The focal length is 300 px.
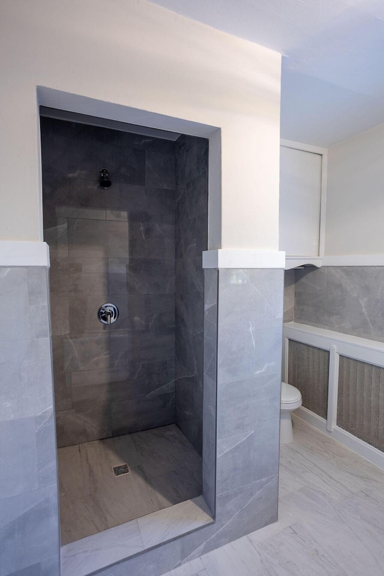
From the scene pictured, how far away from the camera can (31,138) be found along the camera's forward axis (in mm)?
1059

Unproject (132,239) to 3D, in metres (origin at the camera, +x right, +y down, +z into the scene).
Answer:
(-0.46, -0.38, 2.30)

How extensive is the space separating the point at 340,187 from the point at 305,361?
1511mm

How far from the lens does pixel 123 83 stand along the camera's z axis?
1180 mm

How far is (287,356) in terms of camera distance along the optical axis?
284 centimetres

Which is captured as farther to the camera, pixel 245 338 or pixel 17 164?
pixel 245 338

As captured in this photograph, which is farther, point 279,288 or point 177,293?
point 177,293

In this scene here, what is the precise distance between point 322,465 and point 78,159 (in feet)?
9.08

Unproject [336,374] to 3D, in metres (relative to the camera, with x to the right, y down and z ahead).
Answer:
(1.14, 0.68, 2.34)

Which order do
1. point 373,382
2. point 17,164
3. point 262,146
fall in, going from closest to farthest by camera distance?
point 17,164
point 262,146
point 373,382

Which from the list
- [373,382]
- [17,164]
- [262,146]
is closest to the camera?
[17,164]

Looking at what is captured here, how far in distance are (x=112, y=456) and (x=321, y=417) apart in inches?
67.0

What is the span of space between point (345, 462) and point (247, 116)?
233cm

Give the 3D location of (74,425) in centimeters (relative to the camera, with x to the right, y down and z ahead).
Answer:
(-89, 104, 225)

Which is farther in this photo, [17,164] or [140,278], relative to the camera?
[140,278]

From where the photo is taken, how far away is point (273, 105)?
4.83 feet

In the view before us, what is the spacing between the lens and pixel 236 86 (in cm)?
138

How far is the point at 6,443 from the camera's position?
3.53 feet

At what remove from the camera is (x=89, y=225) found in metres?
2.17

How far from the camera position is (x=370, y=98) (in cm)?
182

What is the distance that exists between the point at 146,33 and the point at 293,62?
770 millimetres

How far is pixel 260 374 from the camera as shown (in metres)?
1.53

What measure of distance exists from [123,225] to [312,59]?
1.52 m
